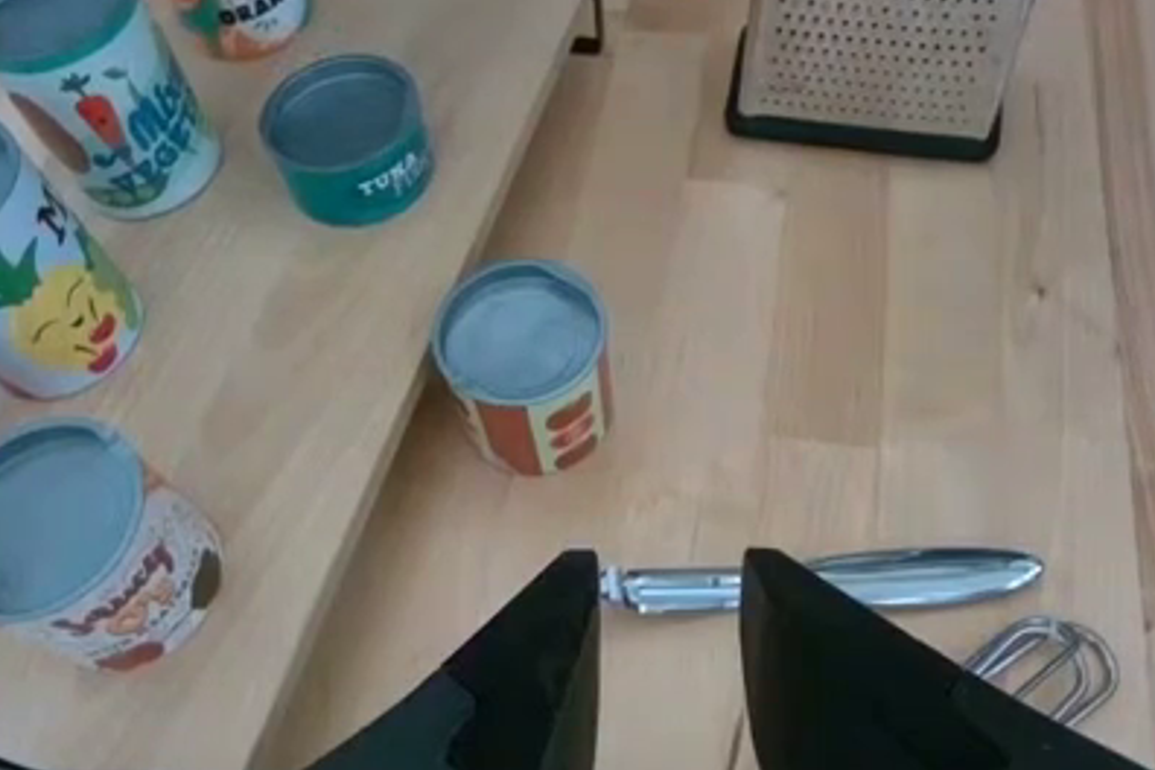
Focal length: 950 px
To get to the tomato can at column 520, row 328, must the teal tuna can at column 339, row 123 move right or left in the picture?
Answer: right
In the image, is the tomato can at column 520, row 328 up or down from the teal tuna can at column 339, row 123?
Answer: down
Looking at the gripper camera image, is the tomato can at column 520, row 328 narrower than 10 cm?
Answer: Yes
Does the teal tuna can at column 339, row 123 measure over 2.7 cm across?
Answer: Yes
